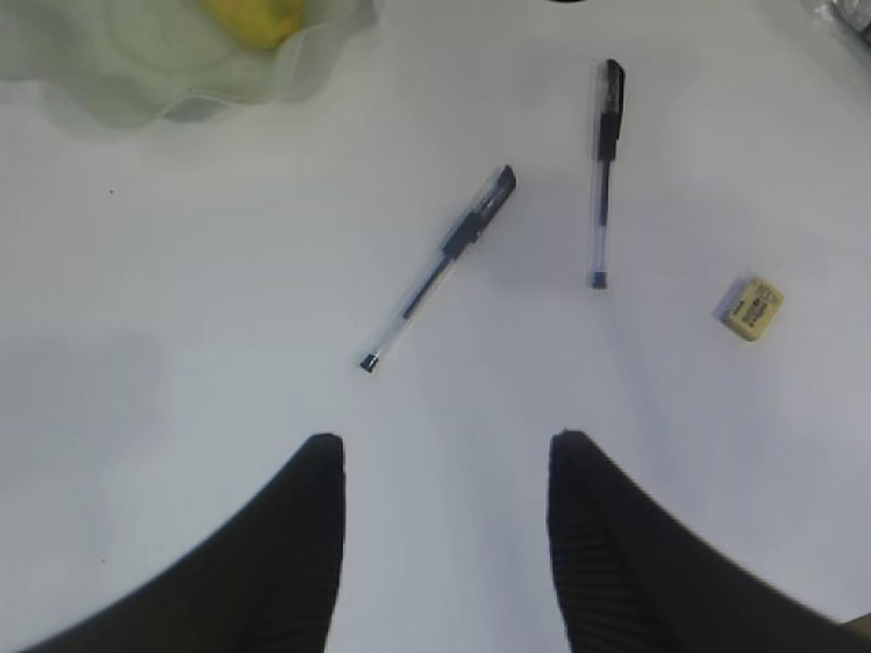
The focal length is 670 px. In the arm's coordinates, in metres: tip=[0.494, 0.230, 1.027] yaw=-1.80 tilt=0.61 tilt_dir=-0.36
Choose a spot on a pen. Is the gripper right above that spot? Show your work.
Pen: pixel (500, 187)
Going straight down, the gripper lands at: (398, 469)
Gap right in the picture ≈ 0.057 m
Gap up in the picture ≈ 0.167 m
Picture right, in the arm's axes = (cos(yaw), sin(yaw)) = (cos(-1.80), sin(-1.80)) = (-0.227, -0.974)
Picture up, in the arm's axes = (-sin(yaw), cos(yaw)) = (0.974, -0.227)
Move = gap right × picture right + gap up × picture up = 0.057 × (-0.227, -0.974) + 0.167 × (0.974, -0.227) = (0.150, -0.093) m
Target = tip + move = (0.494, 0.230) + (0.150, -0.093) = (0.644, 0.137) m
Distance to move = √(0.150² + (-0.093)²) = 0.176 m
Lined up (within 0.02 m)? 0.176 ≥ 0.02, so no
